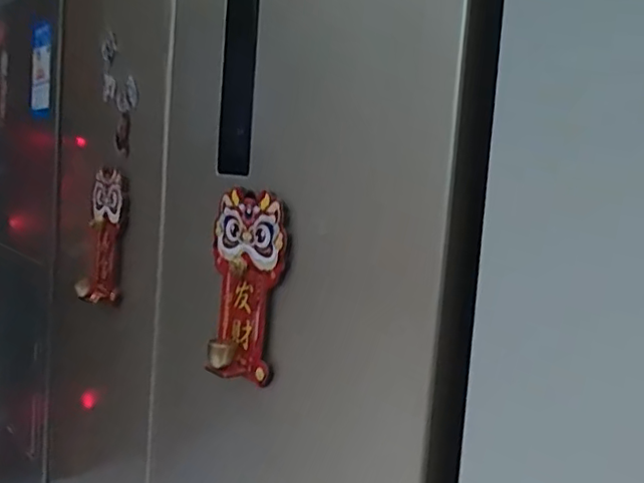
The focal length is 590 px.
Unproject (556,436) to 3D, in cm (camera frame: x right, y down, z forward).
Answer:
(33.1, 27.5, 83.7)

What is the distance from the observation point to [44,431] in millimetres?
1004

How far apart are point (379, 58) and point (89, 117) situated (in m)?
0.74

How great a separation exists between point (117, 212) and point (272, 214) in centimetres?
31.9

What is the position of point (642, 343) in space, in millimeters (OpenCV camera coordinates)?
(446, 142, 825)

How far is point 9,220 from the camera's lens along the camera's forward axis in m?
1.25

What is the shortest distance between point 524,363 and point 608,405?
124 millimetres

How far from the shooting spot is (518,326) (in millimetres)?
859

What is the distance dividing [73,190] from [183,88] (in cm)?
70.6

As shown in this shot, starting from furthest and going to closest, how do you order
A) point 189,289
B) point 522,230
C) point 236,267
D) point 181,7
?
point 522,230 → point 189,289 → point 181,7 → point 236,267

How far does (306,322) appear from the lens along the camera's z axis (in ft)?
1.83

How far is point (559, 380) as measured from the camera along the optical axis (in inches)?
33.61

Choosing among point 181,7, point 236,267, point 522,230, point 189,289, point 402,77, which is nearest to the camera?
point 236,267

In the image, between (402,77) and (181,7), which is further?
(402,77)

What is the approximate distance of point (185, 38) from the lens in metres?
0.66

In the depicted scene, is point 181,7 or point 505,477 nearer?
point 181,7

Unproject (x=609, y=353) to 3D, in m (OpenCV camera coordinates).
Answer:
(0.405, 0.158, 0.836)

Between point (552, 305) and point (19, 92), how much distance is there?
1077 mm

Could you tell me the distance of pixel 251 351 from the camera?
1.775 feet

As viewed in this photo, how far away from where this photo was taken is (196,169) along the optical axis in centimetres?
70.2

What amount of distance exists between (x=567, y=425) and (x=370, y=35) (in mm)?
598

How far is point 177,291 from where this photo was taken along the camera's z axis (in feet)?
2.28

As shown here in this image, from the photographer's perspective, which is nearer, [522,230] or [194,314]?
[194,314]
